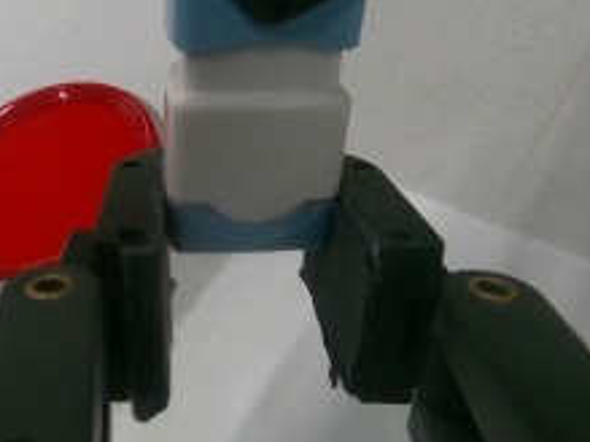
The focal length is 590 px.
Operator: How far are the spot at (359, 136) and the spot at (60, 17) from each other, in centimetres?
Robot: 14.5 centimetres.
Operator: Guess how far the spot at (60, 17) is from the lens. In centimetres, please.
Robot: 24.0 centimetres.
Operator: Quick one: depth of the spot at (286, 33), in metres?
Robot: 0.089 metres.
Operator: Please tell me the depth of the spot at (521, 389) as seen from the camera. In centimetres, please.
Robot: 6.5 centimetres.
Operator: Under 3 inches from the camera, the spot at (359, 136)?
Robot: Nope.
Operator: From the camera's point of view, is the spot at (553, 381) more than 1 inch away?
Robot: Yep.
